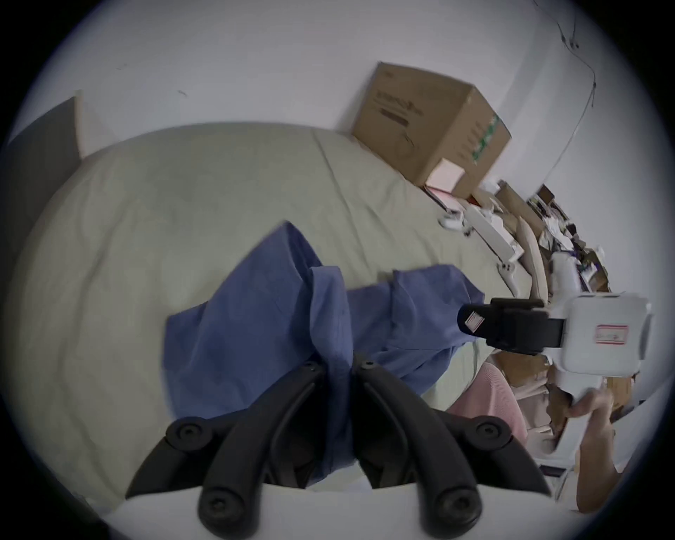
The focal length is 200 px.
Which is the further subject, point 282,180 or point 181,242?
point 282,180

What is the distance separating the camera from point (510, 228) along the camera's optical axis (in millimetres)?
925

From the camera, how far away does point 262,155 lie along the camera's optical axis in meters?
0.486

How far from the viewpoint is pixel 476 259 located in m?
0.513

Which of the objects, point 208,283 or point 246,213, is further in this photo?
point 246,213

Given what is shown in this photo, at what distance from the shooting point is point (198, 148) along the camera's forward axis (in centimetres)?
43.7

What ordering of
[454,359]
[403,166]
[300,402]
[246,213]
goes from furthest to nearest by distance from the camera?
[403,166] → [246,213] → [454,359] → [300,402]

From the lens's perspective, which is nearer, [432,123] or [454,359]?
[454,359]

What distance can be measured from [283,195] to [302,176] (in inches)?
4.37

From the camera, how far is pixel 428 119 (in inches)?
22.74

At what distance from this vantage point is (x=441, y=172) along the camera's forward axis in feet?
2.283

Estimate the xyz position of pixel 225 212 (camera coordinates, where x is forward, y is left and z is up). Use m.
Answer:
(0.309, 0.199, 0.104)

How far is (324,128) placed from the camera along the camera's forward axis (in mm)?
904

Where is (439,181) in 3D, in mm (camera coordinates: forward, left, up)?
(739, -441, 385)

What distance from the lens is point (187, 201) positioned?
29.6cm

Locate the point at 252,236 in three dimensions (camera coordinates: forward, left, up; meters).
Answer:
(0.296, 0.135, 0.055)

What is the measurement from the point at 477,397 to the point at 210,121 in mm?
1257

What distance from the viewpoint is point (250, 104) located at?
2.118 feet

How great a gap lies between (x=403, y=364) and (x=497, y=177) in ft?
8.040

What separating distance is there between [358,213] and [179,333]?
39.3 centimetres

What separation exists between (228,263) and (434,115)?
834 mm

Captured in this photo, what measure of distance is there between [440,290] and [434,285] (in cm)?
1.4

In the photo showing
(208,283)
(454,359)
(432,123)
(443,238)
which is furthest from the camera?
(432,123)
